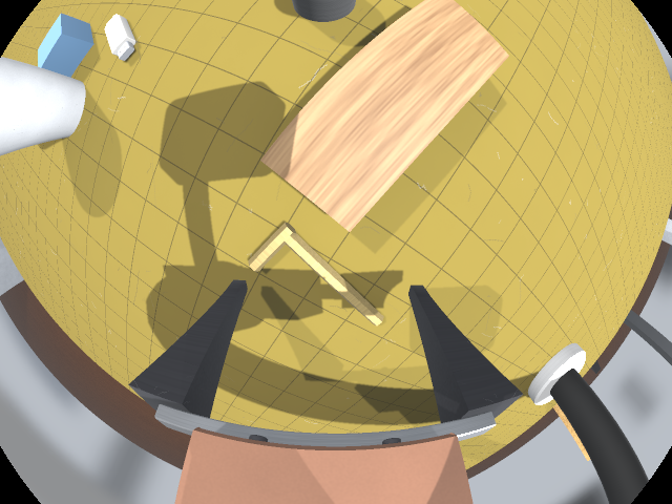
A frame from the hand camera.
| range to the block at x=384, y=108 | 79 mm. |
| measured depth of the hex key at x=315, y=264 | 121 mm. |
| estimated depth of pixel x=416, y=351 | 153 mm. |
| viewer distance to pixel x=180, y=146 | 104 mm. |
